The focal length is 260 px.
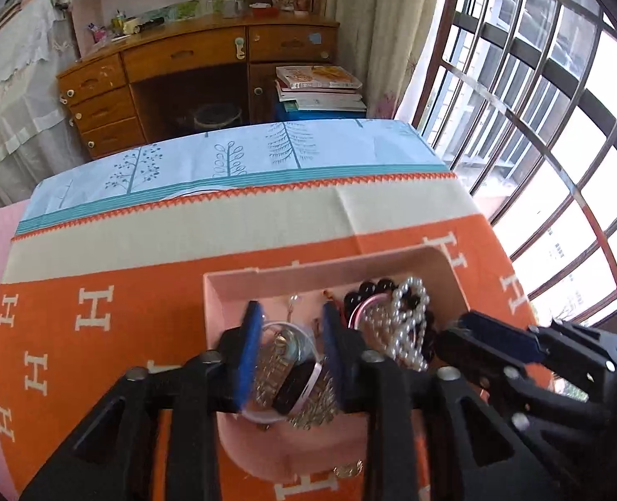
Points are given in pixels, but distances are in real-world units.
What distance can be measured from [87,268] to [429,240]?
0.349 m

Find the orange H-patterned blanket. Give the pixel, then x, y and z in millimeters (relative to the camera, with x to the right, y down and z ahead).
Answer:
[104, 310], at (-178, 56, 168)

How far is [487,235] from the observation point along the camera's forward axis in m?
0.256

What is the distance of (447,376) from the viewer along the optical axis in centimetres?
6.5

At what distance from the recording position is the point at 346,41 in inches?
28.06

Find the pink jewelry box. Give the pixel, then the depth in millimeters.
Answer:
[424,255], 187 millimeters

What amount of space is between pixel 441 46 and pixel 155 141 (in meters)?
1.242

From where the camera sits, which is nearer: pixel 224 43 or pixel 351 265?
pixel 351 265

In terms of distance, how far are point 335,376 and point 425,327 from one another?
128 mm

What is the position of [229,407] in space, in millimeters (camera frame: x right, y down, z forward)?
(-23, 48, 64)

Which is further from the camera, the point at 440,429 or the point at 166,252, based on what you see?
the point at 166,252

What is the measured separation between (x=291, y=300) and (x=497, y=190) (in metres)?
1.813

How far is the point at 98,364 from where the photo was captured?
14.3 cm

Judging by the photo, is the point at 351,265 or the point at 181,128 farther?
the point at 181,128

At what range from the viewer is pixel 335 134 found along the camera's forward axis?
1.068 ft

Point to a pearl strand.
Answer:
(410, 310)

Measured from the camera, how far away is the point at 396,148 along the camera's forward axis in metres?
0.324

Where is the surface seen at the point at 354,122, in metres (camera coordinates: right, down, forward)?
(0.072, -0.193, 0.351)

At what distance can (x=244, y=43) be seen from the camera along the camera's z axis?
0.679 meters

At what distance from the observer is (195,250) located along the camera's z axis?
0.693 feet
